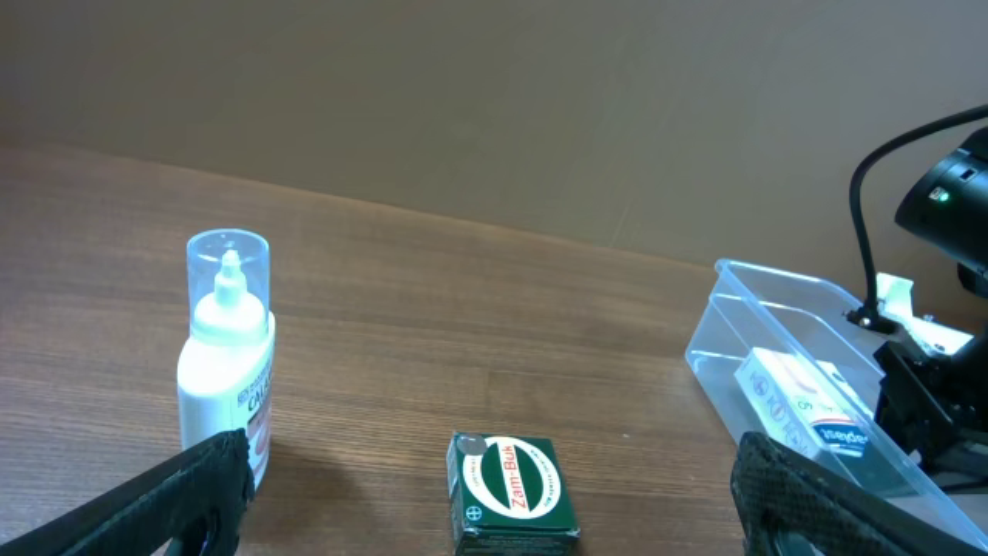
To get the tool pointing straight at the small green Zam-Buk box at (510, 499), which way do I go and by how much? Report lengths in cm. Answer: right 0.8; down 14.3
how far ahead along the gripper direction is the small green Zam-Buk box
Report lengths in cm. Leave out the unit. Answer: 11.0
